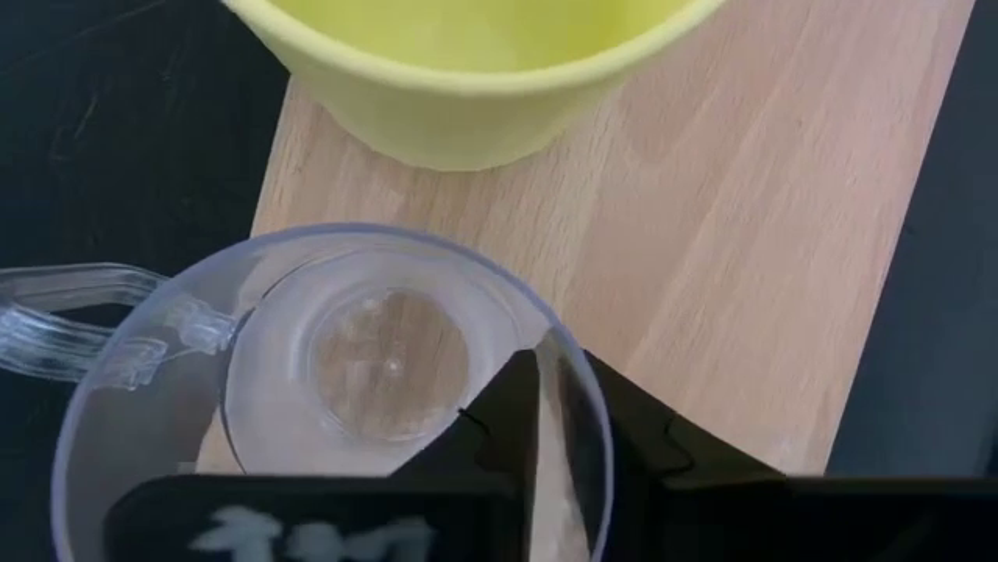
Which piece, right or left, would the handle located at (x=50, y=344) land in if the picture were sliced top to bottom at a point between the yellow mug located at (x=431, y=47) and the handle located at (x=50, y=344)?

left

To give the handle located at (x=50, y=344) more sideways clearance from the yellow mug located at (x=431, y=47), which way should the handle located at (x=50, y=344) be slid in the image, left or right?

left

